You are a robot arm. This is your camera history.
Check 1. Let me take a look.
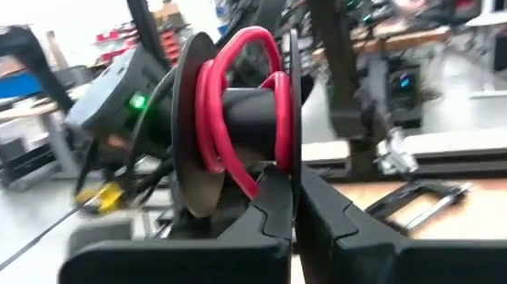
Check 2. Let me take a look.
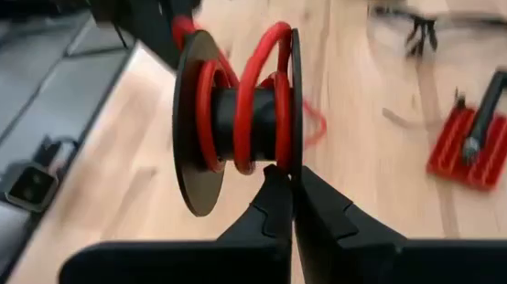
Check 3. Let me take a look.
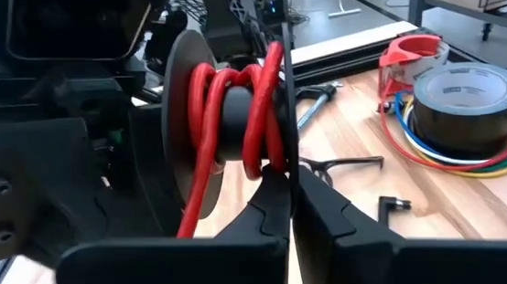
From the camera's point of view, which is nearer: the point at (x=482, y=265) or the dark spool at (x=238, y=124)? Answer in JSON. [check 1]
{"value": "point at (x=482, y=265)"}

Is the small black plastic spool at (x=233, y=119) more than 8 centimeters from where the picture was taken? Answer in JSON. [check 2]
{"value": true}

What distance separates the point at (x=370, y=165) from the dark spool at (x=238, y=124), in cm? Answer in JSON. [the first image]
{"value_cm": 48}

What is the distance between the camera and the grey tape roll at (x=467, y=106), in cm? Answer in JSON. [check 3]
{"value_cm": 33}

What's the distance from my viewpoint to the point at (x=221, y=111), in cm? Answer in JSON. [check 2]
{"value_cm": 11}

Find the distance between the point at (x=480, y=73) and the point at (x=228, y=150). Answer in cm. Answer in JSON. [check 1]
{"value_cm": 409}

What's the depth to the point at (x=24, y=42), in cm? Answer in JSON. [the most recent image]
{"value_cm": 11}

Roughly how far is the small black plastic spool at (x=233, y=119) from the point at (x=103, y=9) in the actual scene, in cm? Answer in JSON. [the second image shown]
{"value_cm": 13}

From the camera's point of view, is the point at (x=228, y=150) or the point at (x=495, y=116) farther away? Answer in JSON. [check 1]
{"value": "point at (x=495, y=116)"}

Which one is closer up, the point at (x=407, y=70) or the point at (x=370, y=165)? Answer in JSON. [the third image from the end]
{"value": "point at (x=370, y=165)"}

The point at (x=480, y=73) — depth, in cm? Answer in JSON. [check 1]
{"value_cm": 321}

